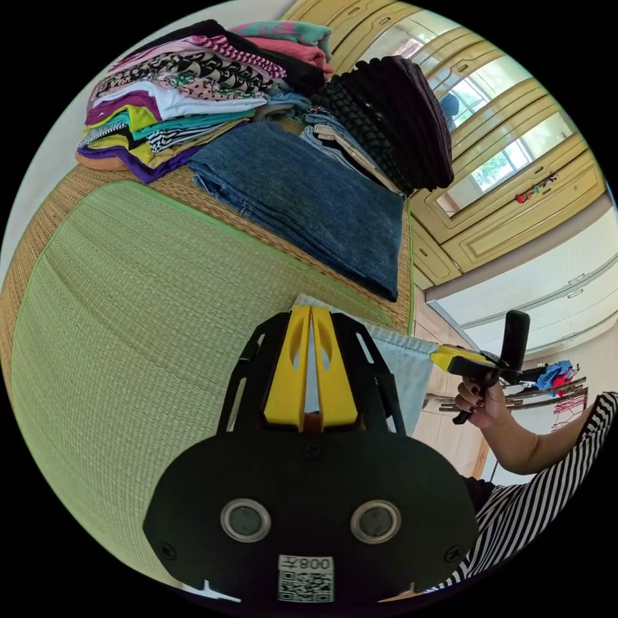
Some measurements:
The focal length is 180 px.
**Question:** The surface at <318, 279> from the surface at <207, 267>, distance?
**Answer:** About 6.4 inches

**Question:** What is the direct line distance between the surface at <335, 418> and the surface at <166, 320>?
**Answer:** About 8.6 inches

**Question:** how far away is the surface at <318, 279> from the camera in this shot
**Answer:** About 10.8 inches

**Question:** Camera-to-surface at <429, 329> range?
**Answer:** About 57.6 inches

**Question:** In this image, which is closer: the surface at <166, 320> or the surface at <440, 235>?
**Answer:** The surface at <166, 320>

